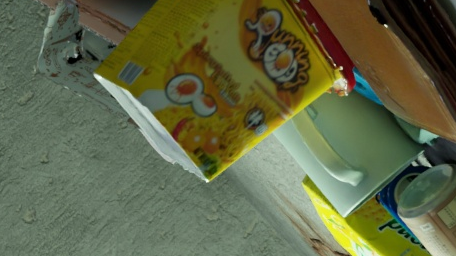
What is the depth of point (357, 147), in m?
0.643
